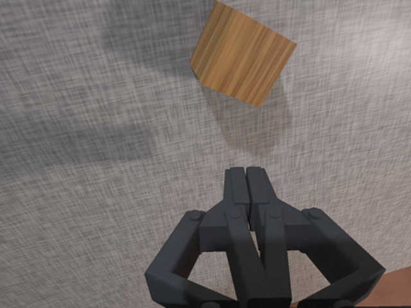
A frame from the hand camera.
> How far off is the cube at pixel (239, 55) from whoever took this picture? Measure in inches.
4.1 in
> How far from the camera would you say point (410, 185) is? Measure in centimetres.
23.2 cm
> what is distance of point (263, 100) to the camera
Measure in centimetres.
11.7 cm
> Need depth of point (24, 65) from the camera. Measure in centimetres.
11.4 cm
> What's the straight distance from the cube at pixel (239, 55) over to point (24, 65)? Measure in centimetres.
8.9 cm
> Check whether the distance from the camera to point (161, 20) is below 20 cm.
yes
